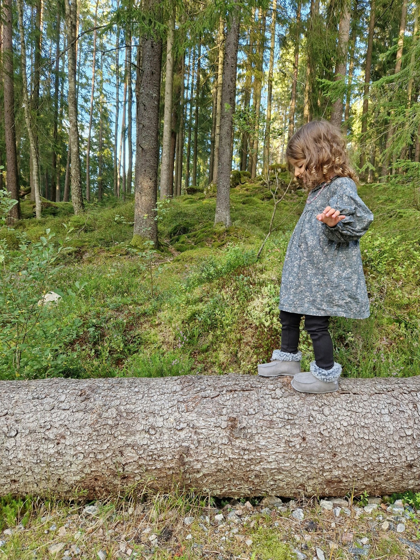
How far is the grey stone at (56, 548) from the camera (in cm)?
166.9
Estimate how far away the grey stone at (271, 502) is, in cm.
206.1
